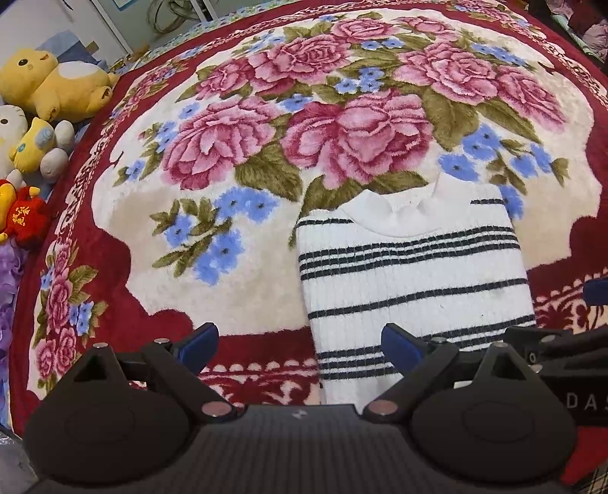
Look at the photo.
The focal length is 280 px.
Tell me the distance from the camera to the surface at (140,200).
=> 18.7 inches
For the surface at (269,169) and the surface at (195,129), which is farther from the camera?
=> the surface at (195,129)
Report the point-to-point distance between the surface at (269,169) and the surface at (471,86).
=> 15.9 inches
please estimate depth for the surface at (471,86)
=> 14.8 inches
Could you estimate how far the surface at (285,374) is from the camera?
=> 11.0 inches
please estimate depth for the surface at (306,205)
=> 14.1 inches
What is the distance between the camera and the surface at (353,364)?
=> 8.6 inches
